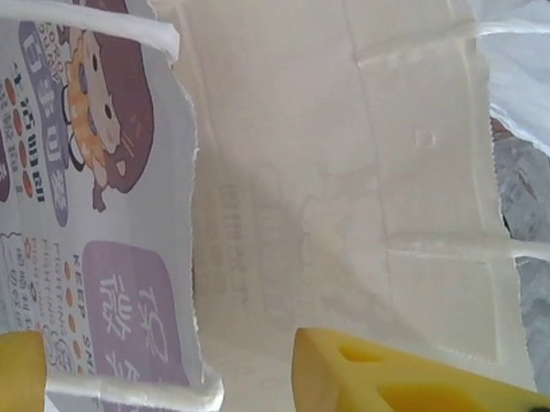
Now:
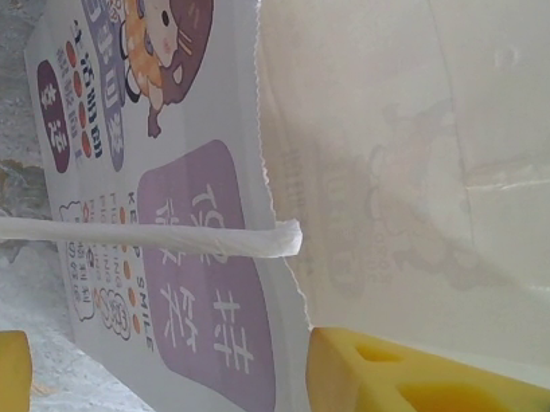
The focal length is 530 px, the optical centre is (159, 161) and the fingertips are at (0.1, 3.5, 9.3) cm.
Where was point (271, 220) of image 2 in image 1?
[198, 367]
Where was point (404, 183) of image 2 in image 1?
[332, 234]
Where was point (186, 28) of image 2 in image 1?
[128, 132]
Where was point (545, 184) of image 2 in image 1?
[453, 260]
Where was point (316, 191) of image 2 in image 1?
[252, 227]
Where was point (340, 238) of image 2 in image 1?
[274, 275]
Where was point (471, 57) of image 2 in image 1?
[398, 132]
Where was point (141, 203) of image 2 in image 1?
[87, 269]
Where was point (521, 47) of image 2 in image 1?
[438, 132]
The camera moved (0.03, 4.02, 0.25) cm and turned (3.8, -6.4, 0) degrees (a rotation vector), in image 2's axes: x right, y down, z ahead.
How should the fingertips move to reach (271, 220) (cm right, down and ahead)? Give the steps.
In image 1: (198, 367)
Lens distortion: small
With the camera's turn undone = (198, 367) rotated by (-3.8, 6.4, 0) degrees = (260, 412)
Disparity in y = 412 - 220 = 192 px
Pixels from centre = 412 - 161 = 251 px
Depth = (focal length * move down - pixels from centre * move ahead) / disparity = (530 * 4.02 - 251 * 0.25) / 192 = (2130.6 - 62.75) / 192 = 2067.85 / 192 = 10.8 cm
Right of the camera = (x - centre x) * depth / focal length = (271 - 159) * 10.8 / 530 = 2.3 cm
Down from the camera = (y - centre y) * depth / focal length = (220 - 161) * 10.8 / 530 = 1.2 cm
Offset = (right, down, depth) - fingertips = (2.3, 1.2, 10.8) - (0.1, 3.5, 9.3) = (2.2, -2.3, 1.5) cm
Would the fingertips close on that exact spot? no
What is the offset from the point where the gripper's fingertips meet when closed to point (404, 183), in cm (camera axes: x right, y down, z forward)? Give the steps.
In image 1: (332, 234)
Lens distortion: small
With the camera's turn undone = (332, 234) rotated by (-3.8, 6.4, 0) degrees = (403, 274)
Disparity in y = 274 - 183 = 91 px
Pixels from centre = 274 - 161 = 113 px
Depth = (focal length * move down - pixels from centre * move ahead) / disparity = (530 * 4.02 - 113 * 0.25) / 91 = (2130.6 - 28.25) / 91 = 2102.35 / 91 = 23.1 cm
Right of the camera = (x - centre x) * depth / focal length = (404 - 159) * 23.1 / 530 = 10.7 cm
Down from the camera = (y - centre y) * depth / focal length = (183 - 161) * 23.1 / 530 = 1.0 cm
Offset = (right, down, depth) - fingertips = (10.7, 1.0, 23.1) - (0.1, 3.5, 9.3) = (10.6, -2.5, 13.8) cm
Would the fingertips close on that exact spot? no
